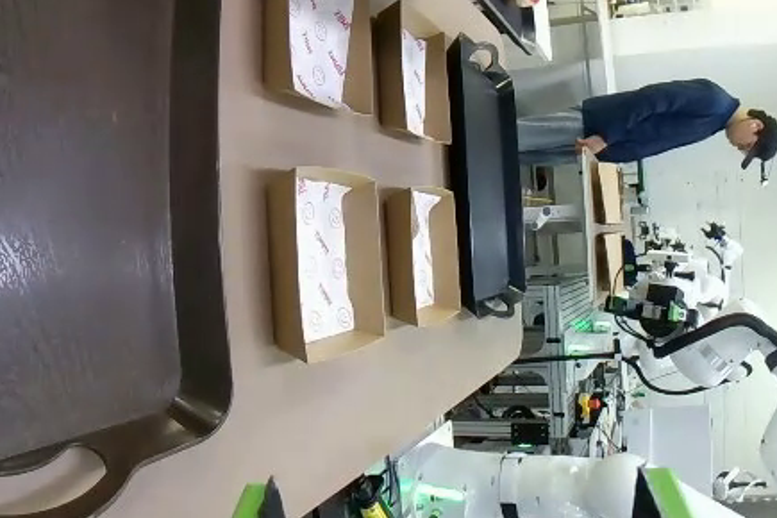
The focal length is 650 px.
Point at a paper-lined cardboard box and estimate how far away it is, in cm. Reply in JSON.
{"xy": [361, 200], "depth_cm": 56.9}
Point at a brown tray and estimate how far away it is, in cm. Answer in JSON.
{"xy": [66, 293], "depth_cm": 28.0}
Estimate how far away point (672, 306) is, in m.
1.012
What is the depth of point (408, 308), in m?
0.649
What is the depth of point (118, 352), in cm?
31.3
